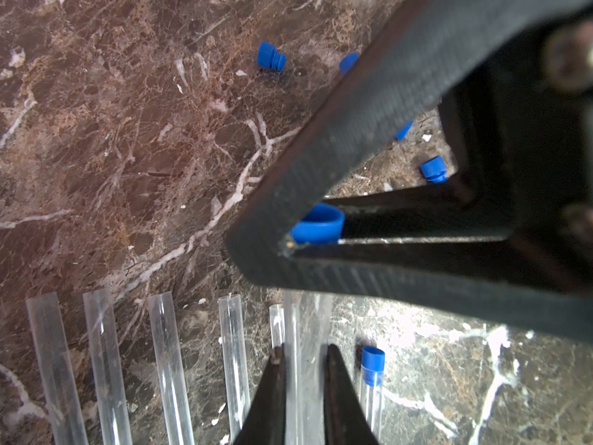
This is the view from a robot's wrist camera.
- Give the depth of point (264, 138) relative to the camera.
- 0.190 m.
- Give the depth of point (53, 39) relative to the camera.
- 0.193 m.
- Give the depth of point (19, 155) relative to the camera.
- 0.186 m.
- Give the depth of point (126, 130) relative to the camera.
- 0.189 m.
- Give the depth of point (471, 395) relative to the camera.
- 0.178 m.
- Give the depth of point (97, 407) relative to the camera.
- 0.173 m.
